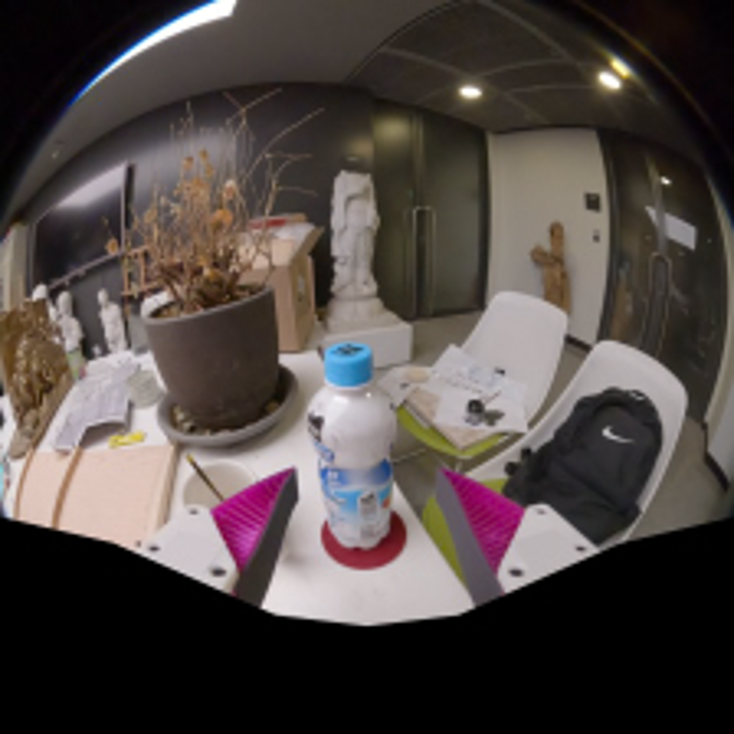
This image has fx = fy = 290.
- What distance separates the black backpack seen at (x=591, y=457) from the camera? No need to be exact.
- The camera is 0.46 metres from the black backpack seen at (x=591, y=457).
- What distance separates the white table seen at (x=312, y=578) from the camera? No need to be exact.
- The camera is 0.22 metres from the white table seen at (x=312, y=578).
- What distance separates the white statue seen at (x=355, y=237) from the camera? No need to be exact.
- The camera is 1.92 metres from the white statue seen at (x=355, y=237).
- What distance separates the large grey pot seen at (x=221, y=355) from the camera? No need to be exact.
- The camera is 0.35 metres from the large grey pot seen at (x=221, y=355).
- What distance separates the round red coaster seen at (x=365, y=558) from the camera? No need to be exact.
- The camera is 0.24 metres from the round red coaster seen at (x=365, y=558).
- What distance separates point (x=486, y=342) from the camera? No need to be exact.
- The camera is 1.14 metres from point (x=486, y=342).
